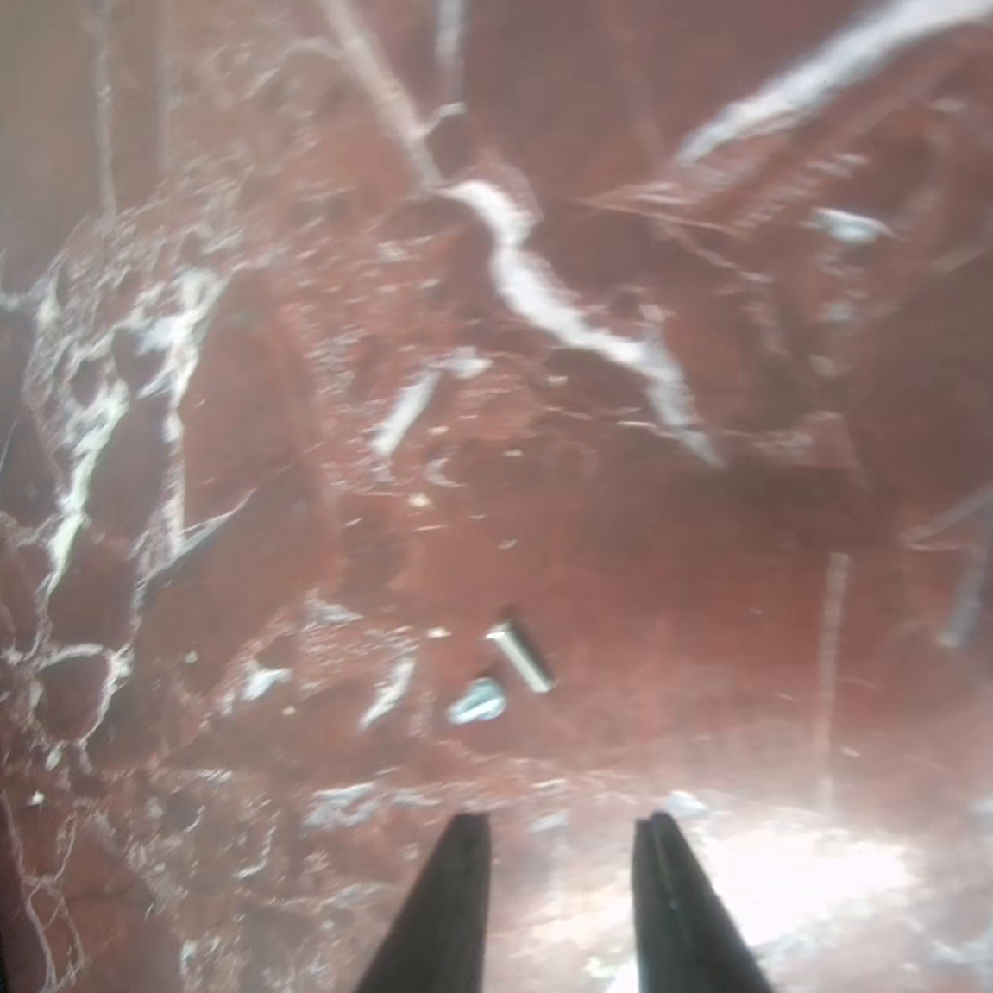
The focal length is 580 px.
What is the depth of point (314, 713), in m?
0.211
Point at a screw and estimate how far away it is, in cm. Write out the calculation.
Location: (505, 634)
Endpoints: (496, 624), (550, 689)
Size in the image = sqrt((550 - 496)^2 + (689 - 624)^2) = 85 px
True size ≈ 2.4 cm
Depth = focal length * true size / size in the image = 580 * 2.4 / 85 = 16.4 cm
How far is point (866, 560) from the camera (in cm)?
13.7
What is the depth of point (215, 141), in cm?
22.5
